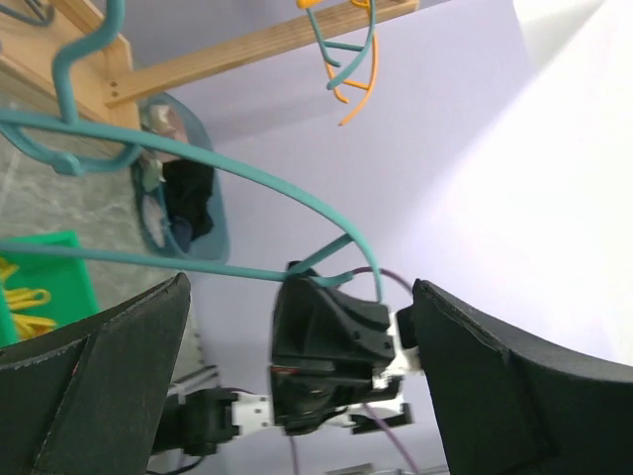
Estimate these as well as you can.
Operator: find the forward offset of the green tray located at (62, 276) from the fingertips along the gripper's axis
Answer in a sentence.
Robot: Along the gripper's pointing direction, the green tray lies ahead of the fingertips by 16.6 cm.
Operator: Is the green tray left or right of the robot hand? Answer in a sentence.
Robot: To center on the green tray, the arm must translate left.
